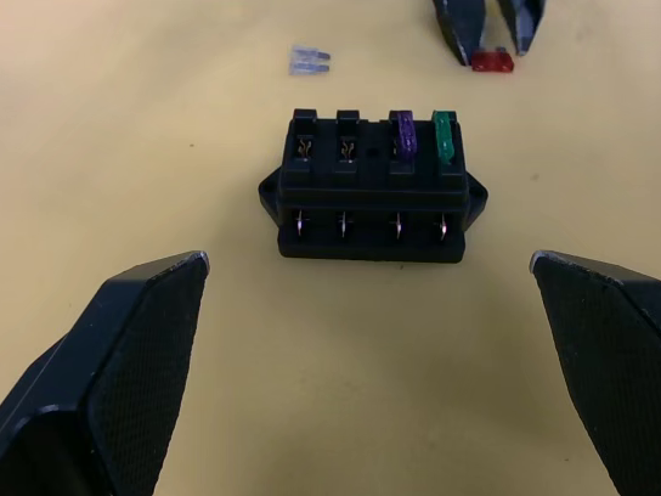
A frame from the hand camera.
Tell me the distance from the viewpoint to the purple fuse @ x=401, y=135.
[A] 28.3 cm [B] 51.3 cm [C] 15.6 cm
C
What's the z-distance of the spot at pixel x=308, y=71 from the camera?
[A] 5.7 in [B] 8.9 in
B
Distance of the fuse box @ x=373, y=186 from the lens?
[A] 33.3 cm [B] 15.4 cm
B
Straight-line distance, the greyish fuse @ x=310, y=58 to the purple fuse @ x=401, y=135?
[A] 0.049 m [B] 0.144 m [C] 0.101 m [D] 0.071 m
C
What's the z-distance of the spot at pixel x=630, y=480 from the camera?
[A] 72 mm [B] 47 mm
A
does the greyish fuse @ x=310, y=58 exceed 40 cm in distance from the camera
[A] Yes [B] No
B
